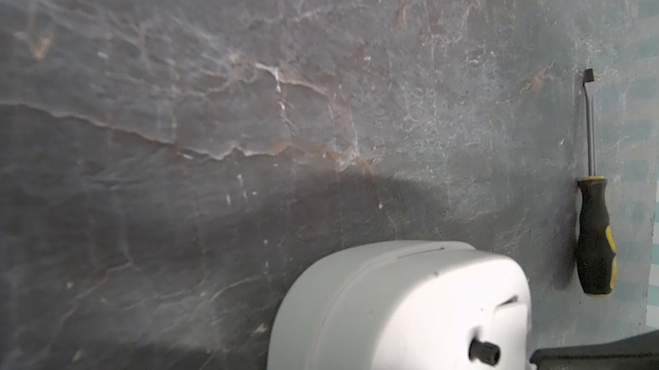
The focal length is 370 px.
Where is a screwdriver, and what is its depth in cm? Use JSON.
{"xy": [595, 250], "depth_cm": 26.8}
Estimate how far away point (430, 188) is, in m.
0.15
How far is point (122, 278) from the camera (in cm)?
7.9
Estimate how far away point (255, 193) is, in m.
0.10
